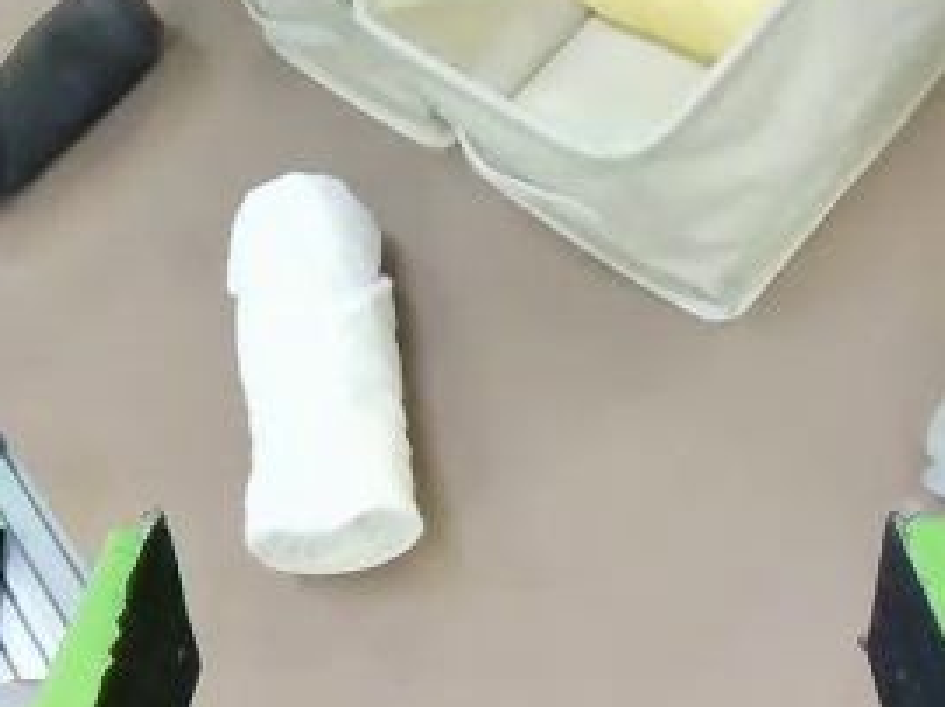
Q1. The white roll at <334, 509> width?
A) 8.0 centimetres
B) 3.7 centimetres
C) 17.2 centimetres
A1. A

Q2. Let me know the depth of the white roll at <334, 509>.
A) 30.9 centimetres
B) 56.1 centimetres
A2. B

